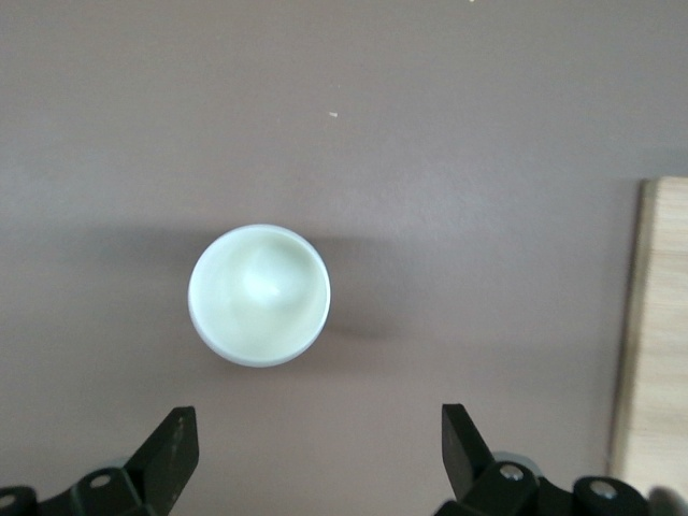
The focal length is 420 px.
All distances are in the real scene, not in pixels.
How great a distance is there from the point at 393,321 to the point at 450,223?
3.28 inches

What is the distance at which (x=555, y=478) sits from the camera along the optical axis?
0.315 m

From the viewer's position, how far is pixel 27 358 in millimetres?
310

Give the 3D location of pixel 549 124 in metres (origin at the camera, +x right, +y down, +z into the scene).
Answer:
(0.146, -0.097, 0.296)

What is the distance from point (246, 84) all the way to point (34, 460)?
326 millimetres

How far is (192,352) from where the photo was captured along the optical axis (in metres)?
0.309

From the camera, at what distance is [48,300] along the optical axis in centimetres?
30.7

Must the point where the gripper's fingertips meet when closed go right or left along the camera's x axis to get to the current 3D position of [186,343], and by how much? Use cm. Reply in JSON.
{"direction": "left", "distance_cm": 10.8}

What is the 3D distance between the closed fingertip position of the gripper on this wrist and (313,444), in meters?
0.171

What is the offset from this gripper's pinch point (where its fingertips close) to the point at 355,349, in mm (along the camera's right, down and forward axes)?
(17, 7, 145)

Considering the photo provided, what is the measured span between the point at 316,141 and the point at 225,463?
0.251 m

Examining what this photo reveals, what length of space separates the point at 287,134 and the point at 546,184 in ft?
0.624

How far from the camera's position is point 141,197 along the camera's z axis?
0.988 feet

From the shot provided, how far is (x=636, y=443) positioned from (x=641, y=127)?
0.228 meters

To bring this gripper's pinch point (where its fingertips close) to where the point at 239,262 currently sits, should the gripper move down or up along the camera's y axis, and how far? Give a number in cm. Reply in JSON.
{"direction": "up", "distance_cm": 5.8}

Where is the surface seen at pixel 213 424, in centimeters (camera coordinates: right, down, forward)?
(-10.1, 12.4, 31.3)

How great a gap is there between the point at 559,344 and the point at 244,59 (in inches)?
12.17

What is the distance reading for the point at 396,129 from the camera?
297 mm

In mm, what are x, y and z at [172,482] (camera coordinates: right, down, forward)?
(-54, 69, 127)

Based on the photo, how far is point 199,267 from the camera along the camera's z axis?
22.4cm

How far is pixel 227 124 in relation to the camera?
0.297m

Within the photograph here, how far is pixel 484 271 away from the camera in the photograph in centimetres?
30.4
